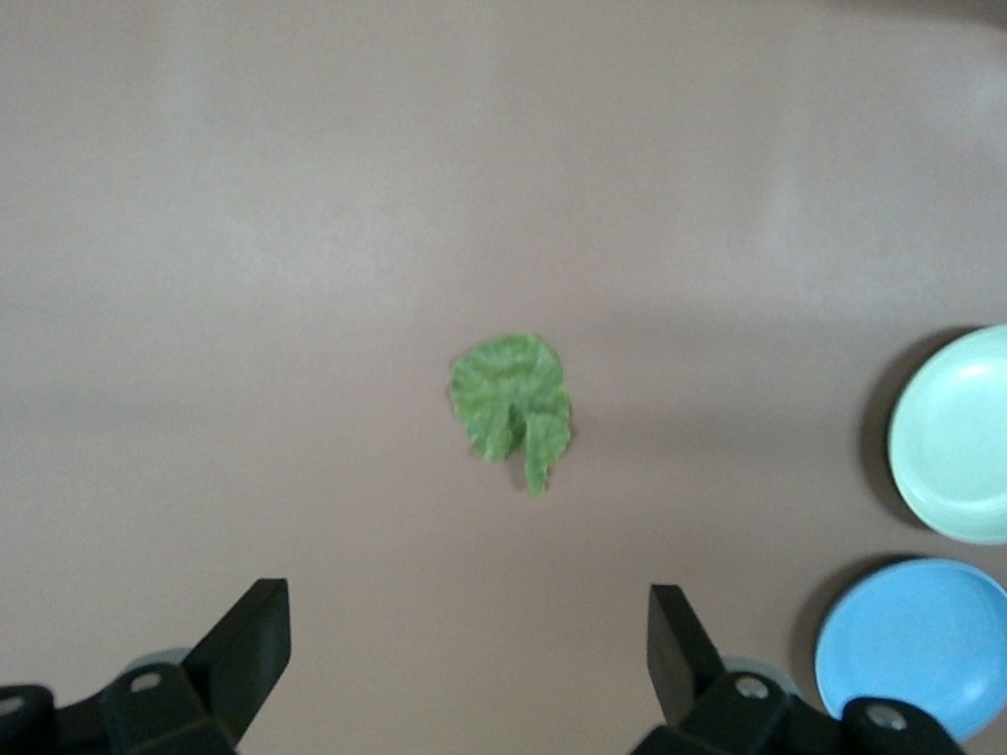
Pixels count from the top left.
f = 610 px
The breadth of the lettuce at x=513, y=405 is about 97 millimetres.
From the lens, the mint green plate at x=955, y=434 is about 550 millimetres away.
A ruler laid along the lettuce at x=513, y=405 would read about 144 millimetres.
